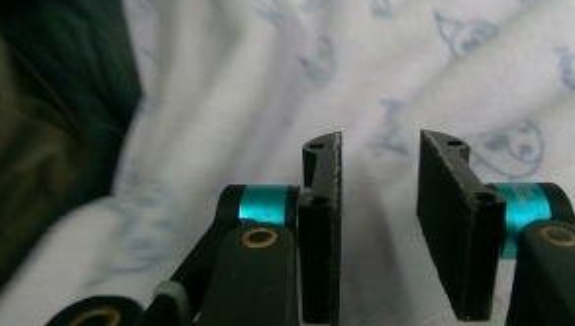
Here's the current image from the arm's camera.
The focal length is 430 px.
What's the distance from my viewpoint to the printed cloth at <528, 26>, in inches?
From the viewpoint of this photo, the printed cloth at <528, 26> is 6.0 in away.
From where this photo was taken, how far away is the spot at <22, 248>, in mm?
The range from the camera to the spot at <22, 248> is 243 mm.
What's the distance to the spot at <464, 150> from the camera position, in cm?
Measured from the camera, the spot at <464, 150> is 9.7 cm away.
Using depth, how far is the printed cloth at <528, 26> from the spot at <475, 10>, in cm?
The Euclidean distance from the printed cloth at <528, 26> to the spot at <475, 10> measures 2.1 cm.
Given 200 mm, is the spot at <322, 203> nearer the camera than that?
yes
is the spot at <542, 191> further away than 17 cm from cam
no
